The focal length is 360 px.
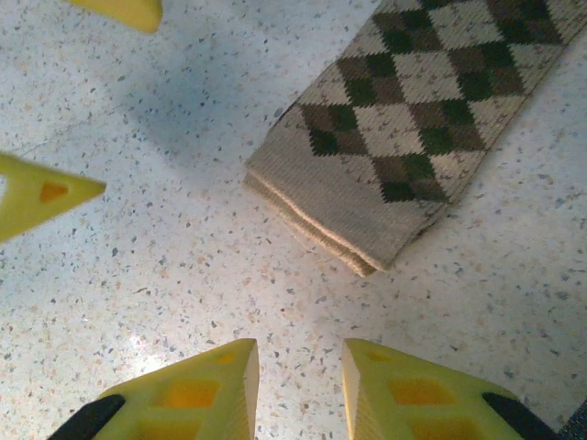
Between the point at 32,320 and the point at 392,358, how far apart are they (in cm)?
18.4

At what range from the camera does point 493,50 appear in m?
0.147

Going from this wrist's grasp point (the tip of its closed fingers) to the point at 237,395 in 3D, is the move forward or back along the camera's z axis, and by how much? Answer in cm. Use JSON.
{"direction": "back", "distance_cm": 2.7}

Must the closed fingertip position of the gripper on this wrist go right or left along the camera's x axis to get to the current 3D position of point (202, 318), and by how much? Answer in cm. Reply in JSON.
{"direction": "left", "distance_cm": 4.3}

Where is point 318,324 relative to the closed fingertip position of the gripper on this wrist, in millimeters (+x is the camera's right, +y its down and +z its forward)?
(9, 7, 56)

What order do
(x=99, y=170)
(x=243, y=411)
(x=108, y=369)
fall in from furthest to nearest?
1. (x=99, y=170)
2. (x=108, y=369)
3. (x=243, y=411)

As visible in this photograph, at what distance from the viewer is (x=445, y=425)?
5.8cm

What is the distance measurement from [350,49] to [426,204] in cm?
7.9

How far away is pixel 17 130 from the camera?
0.206 meters

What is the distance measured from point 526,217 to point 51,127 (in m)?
0.242

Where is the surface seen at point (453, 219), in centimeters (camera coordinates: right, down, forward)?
(6.5, -0.2, 14.6)

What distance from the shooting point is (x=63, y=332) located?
0.568ft

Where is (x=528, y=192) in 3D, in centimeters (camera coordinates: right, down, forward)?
(9.4, -1.2, 14.2)

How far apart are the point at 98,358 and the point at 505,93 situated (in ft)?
0.696

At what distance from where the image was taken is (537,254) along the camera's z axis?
13.7 centimetres

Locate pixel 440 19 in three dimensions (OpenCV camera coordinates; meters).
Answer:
(0.064, -0.090, 0.156)

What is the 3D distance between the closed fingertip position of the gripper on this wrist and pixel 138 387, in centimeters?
4.1

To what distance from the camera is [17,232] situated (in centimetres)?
8.1

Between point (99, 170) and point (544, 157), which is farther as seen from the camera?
point (99, 170)

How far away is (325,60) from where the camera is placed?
174 millimetres

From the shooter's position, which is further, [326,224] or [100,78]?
[100,78]

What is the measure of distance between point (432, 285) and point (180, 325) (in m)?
0.110

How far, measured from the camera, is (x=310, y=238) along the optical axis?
0.517 ft

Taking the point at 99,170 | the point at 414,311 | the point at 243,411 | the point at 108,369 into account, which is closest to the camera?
the point at 243,411

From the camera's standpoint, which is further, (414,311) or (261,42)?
(261,42)

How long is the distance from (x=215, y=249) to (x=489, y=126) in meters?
0.127

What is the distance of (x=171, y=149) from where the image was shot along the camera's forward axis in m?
0.181
